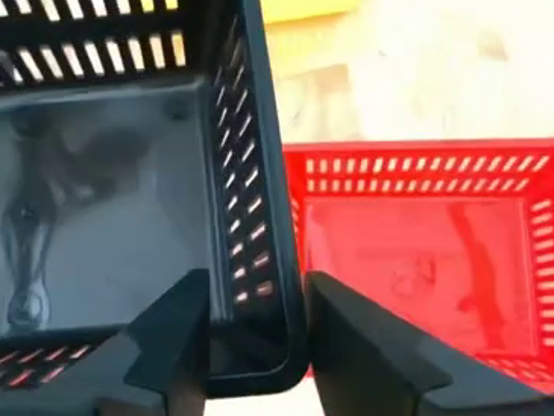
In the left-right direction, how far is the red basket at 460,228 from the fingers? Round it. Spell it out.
right: thirteen centimetres
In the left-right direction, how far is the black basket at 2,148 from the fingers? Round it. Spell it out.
left: eight centimetres
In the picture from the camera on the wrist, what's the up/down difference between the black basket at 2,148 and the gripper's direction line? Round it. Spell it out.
up: two centimetres
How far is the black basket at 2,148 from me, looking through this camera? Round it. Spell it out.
sixteen centimetres
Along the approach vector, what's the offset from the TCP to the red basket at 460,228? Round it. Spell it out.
sixteen centimetres
